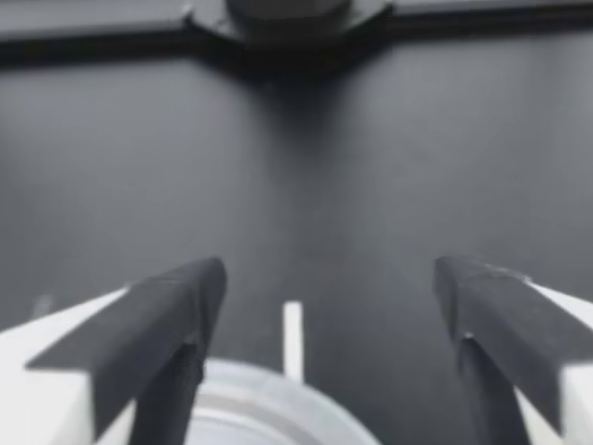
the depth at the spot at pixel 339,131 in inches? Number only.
22.6
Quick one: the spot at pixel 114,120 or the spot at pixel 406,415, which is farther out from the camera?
spot at pixel 114,120
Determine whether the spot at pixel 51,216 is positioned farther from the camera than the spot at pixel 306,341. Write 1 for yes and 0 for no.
1
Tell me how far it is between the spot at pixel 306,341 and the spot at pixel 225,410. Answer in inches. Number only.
2.6
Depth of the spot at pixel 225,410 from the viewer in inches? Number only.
15.1
